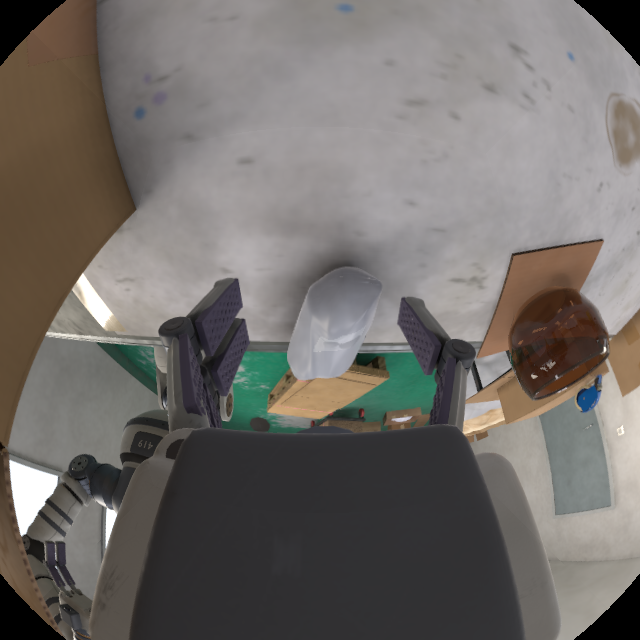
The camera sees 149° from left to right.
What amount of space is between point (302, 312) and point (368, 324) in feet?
0.159

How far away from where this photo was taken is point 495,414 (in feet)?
3.943

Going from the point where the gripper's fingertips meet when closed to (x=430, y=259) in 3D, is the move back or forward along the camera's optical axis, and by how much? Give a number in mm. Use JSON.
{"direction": "forward", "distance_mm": 46}

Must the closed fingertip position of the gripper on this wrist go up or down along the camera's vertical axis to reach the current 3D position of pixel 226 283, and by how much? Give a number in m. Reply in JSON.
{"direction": "up", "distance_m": 0.019}

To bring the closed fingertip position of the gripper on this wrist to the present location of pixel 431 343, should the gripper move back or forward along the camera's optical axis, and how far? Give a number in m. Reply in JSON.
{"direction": "back", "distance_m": 0.034}

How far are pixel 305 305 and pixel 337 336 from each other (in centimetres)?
3.2

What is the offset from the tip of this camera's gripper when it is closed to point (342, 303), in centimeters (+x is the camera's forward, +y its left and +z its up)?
(1.9, -1.3, 1.0)

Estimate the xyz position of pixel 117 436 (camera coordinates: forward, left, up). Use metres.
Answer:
(1.559, 1.887, -1.085)

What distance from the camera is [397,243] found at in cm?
16.8

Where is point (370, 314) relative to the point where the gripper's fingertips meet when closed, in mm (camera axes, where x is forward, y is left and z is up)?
(24, -32, 4)

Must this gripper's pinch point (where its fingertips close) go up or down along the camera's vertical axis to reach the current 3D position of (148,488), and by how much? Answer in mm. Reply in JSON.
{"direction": "down", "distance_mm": 31}

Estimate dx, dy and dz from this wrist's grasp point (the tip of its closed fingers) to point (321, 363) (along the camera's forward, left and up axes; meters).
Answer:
(0.058, 0.000, -0.034)

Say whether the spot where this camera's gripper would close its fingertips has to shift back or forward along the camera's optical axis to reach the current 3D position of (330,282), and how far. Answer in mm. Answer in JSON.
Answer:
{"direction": "forward", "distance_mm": 27}

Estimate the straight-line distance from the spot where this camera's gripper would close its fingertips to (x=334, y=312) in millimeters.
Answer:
24

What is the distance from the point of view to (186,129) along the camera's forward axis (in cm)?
9.7

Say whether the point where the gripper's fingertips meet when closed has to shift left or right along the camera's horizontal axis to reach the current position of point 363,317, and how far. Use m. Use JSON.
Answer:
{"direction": "right", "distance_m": 0.026}

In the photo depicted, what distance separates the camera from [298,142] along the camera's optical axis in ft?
0.367

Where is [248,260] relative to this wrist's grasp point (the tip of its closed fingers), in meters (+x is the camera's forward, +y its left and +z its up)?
(0.047, 0.056, 0.046)

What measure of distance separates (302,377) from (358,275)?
0.110 metres

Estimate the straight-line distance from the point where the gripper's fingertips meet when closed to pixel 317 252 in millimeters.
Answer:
66
